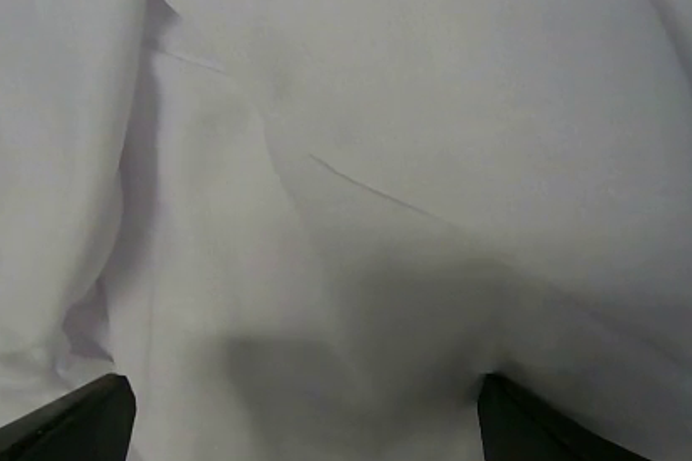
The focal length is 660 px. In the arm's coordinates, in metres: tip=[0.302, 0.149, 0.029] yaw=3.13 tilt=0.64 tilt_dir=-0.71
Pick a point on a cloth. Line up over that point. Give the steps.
Cloth: at (297, 166)
Where the gripper would land: (331, 367)
Error right in the picture: about -0.011 m
Error up in the picture: about 0.047 m
Picture right, in the arm's axes = (cos(yaw), sin(yaw)) = (cos(3.13), sin(3.13)) = (-1.000, 0.012)
Picture up, in the arm's axes = (-sin(yaw), cos(yaw)) = (-0.012, -1.000)
Move = error right * picture right + error up * picture up = -0.011 * (-1.000, 0.012) + 0.047 * (-0.012, -1.000) = (0.010, -0.047) m
New position = tip + move = (0.302, 0.149) + (0.010, -0.047) = (0.312, 0.102) m
Length of the move = sqrt(0.010^2 + (-0.047)^2) = 0.048 m
Lined up to begin with (within 0.02 m)? 0.048 >= 0.02, so no
